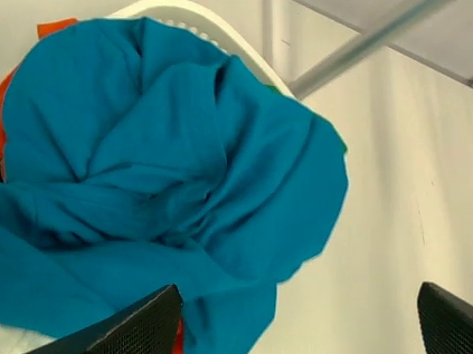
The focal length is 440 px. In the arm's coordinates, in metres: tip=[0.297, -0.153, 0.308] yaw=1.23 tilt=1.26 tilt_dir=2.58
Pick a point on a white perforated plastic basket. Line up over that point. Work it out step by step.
White perforated plastic basket: pixel (176, 11)
Where the gripper would land: (114, 347)
Error right in the picture ≈ 0.000 m
Error up in the picture ≈ 0.301 m
Picture right, in the arm's axes = (cos(yaw), sin(yaw)) = (cos(1.23), sin(1.23)) = (0.334, 0.942)
Picture up, in the arm's axes = (-sin(yaw), cos(yaw)) = (-0.942, 0.334)
Move = error right × picture right + error up × picture up = 0.000 × (0.334, 0.942) + 0.301 × (-0.942, 0.334) = (-0.284, 0.101) m
Target = tip + move = (0.297, -0.153) + (-0.284, 0.101) = (0.013, -0.052) m
Length of the move = √((-0.284)² + 0.101²) = 0.301 m
Lined up already (within 0.02 m)? 0.301 ≥ 0.02, so no
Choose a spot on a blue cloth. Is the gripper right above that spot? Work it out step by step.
Blue cloth: pixel (160, 170)
Where the gripper would land: (114, 347)
Error right in the picture ≈ -0.011 m (measured in the arm's xy plane; from this camera angle, the point appears right of the landing spot)
Error up in the picture ≈ 0.112 m
Picture right, in the arm's axes = (cos(yaw), sin(yaw)) = (cos(1.23), sin(1.23)) = (0.334, 0.942)
Picture up, in the arm's axes = (-sin(yaw), cos(yaw)) = (-0.942, 0.334)
Move = error right × picture right + error up × picture up = -0.011 × (0.334, 0.942) + 0.112 × (-0.942, 0.334) = (-0.109, 0.027) m
Target = tip + move = (0.297, -0.153) + (-0.109, 0.027) = (0.188, -0.126) m
Length of the move = √((-0.109)² + 0.027²) = 0.112 m
Lined up (within 0.02 m)? 0.112 ≥ 0.02, so no
